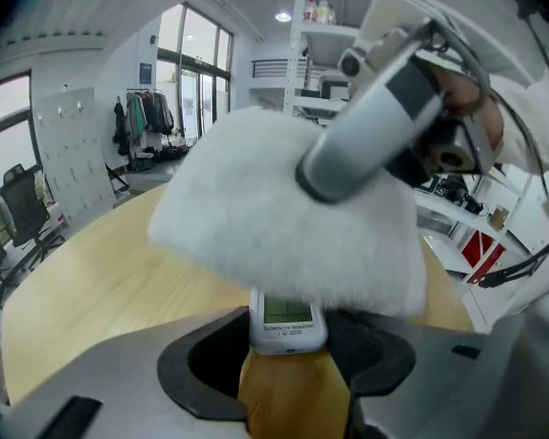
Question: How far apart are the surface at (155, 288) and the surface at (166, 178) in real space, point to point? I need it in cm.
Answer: Roughly 242.4 cm.

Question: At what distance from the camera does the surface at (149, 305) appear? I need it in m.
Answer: Roughly 0.106 m.

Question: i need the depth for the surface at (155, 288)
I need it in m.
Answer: Roughly 0.122 m.

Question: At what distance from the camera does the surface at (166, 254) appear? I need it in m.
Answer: Roughly 0.162 m.

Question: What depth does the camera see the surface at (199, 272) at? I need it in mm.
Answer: Roughly 147 mm.

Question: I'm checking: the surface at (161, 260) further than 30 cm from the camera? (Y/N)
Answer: N.

